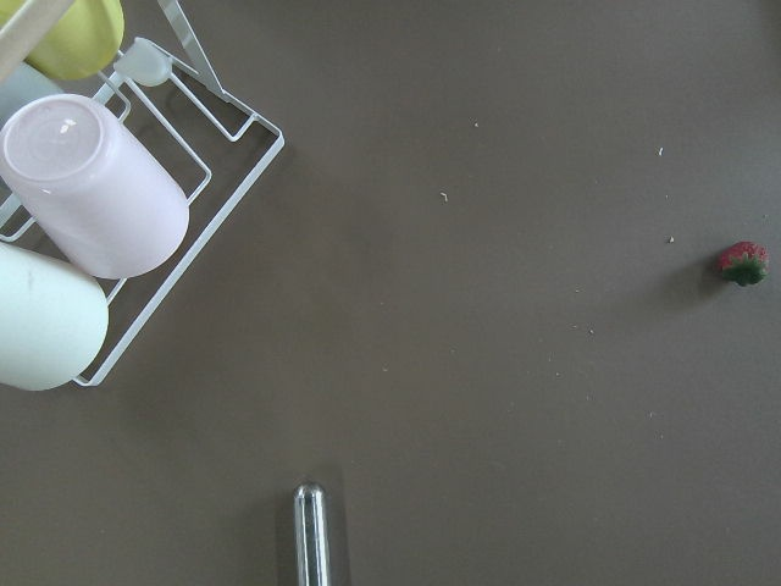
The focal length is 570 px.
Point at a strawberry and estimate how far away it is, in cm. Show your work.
Position in the image: (745, 261)
Opposite edges: (743, 242), (743, 286)
Span in pixels = 286 − 242 = 44 px
Actual span ≈ 3.2 cm
Distance from the camera = focal length × actual span / span in pixels = 570 × 3.2 / 44 = 41.5 cm
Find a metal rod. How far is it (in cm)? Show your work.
Position in the image: (310, 495)
Opposite edges: (295, 536), (327, 534)
Span in pixels = √((327 − 295)² + (536 − 534)²) = 32 px
Actual span ≈ 2.1 cm
Distance from the camera = focal length × actual span / span in pixels = 570 × 2.1 / 32 = 37.4 cm
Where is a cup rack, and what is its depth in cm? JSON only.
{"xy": [201, 72], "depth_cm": 40.5}
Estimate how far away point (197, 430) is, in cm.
39.8
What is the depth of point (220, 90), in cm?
41.9
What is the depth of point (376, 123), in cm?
43.7
